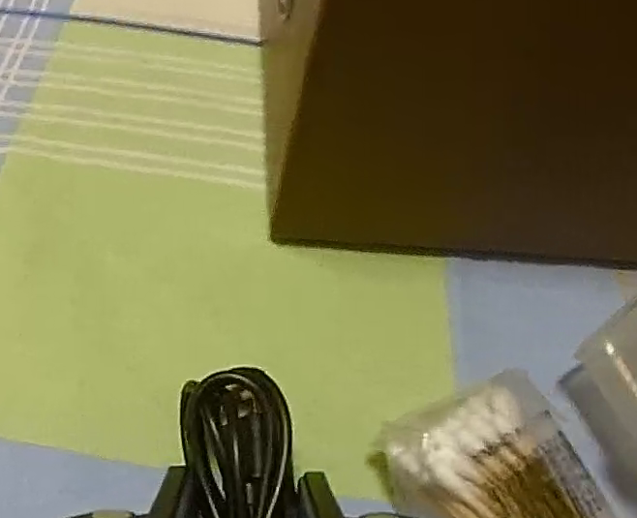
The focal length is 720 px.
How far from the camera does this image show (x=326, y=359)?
0.657ft

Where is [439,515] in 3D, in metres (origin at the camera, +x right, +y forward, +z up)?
(0.029, 0.161, -0.060)

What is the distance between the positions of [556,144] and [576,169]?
1.4 centimetres

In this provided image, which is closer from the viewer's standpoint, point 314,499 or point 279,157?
point 314,499

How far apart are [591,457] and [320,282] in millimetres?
97

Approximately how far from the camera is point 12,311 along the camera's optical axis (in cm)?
18.9

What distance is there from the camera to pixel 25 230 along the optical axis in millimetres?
205

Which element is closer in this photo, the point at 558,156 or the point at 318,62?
the point at 318,62

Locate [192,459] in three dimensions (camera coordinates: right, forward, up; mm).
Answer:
(-26, 147, -42)

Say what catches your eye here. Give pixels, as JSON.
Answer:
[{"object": "coiled black cable", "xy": [242, 453]}]

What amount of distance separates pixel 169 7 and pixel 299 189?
0.125 meters

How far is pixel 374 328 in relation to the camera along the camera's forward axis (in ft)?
0.686

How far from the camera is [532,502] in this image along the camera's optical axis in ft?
0.529

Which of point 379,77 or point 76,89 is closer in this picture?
point 379,77

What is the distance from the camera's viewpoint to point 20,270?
19.7 centimetres

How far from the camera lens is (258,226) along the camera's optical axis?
0.222 meters

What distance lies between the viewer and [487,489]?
16.0cm

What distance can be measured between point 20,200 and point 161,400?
0.263 feet
